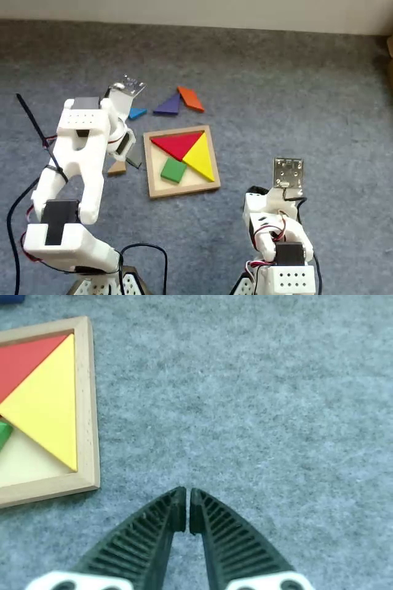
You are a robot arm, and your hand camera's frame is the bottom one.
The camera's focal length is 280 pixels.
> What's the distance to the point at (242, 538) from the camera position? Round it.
9 cm.
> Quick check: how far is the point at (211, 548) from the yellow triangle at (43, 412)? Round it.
14 cm.
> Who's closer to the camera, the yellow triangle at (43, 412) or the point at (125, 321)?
The yellow triangle at (43, 412).
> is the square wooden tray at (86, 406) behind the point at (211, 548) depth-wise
Yes.
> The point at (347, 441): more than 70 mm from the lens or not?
Yes.
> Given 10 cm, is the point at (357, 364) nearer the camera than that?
No.
